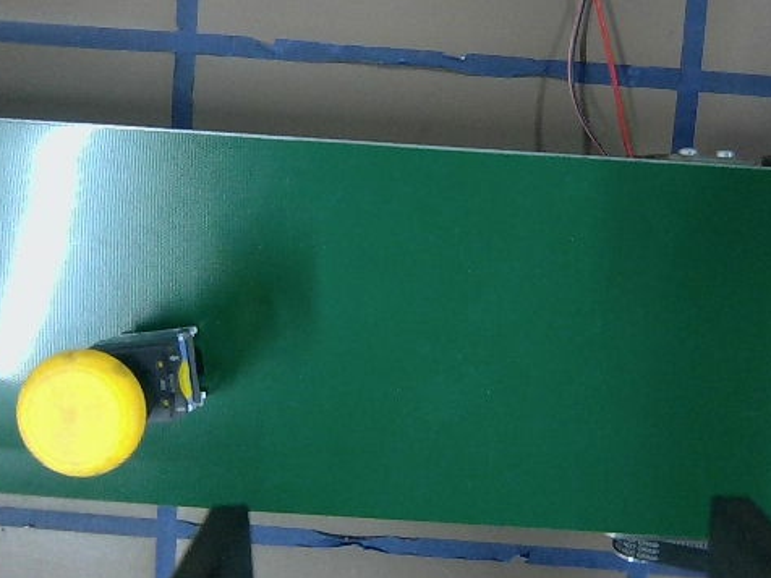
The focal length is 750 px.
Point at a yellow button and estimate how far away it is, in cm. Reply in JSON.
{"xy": [83, 403], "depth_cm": 24.8}
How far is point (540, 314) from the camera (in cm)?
29.4
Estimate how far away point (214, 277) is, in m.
0.29
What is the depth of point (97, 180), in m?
0.29
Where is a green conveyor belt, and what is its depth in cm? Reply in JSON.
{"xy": [451, 335], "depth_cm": 29.5}
